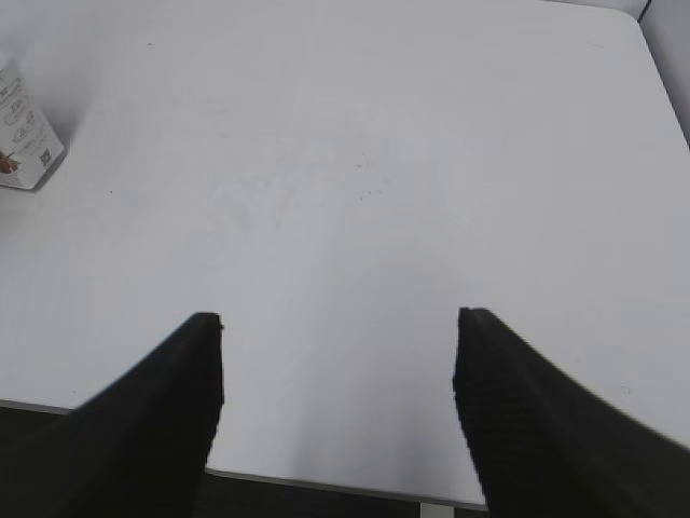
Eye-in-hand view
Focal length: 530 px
[request] Tell me the distance from the camera to the spot at pixel x=102, y=94.
[A] 51.7cm [B] 32.8cm
[reply] [A]
[request] How far is the spot at pixel x=283, y=242 from the spot at pixel x=496, y=331?
[A] 20.4cm [B] 32.8cm [C] 52.8cm
[reply] [B]
[request] Range to the spot at pixel x=394, y=134?
[A] 26.0cm [B] 50.6cm
[reply] [B]
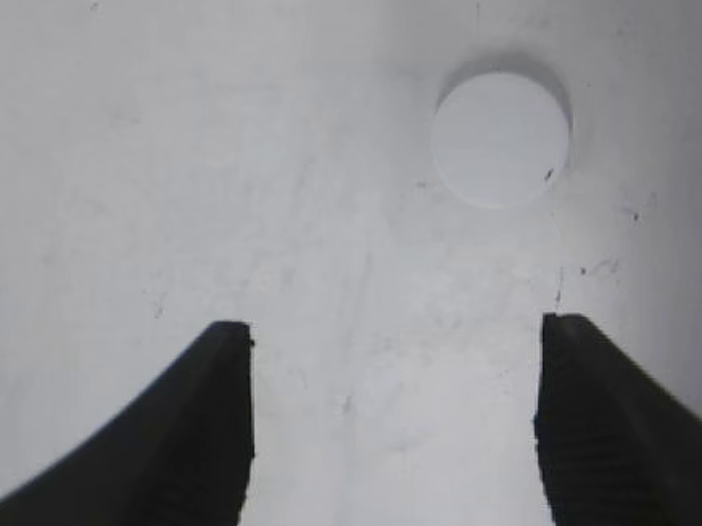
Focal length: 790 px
[request] Tell me the distance from the camera to the spot at pixel x=675, y=113.
[A] 20.4cm [B] 12.2cm
[reply] [A]
[request] How far is the spot at pixel x=507, y=462 from the spot at pixel x=675, y=113?
[A] 18.2cm [B] 11.4cm [C] 7.2cm [D] 4.5cm
[reply] [B]
[request] Range to the spot at pixel x=664, y=37?
[A] 2.1cm [B] 4.4cm [C] 9.4cm [D] 19.9cm
[reply] [D]
